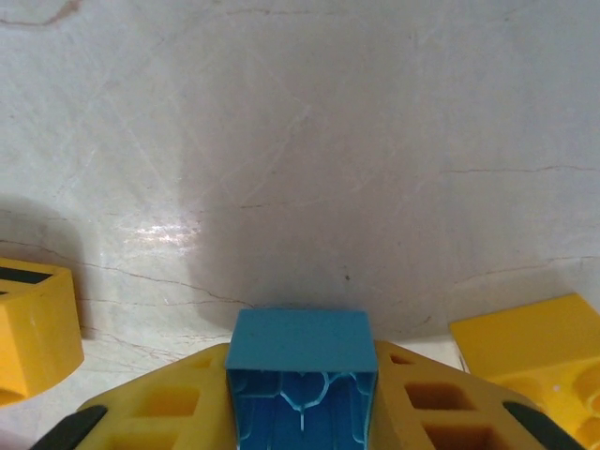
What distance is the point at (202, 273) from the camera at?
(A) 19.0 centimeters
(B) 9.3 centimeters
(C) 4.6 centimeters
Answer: B
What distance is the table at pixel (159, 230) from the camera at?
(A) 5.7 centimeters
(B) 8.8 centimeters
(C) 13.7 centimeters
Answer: B
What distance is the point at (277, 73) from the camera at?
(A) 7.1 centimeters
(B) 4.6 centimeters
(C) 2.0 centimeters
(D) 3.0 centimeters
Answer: A
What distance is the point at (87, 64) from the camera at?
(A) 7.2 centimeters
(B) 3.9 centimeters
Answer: A
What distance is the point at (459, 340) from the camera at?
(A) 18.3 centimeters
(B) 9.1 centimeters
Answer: B
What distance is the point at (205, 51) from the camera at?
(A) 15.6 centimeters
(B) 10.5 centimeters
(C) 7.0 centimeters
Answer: C
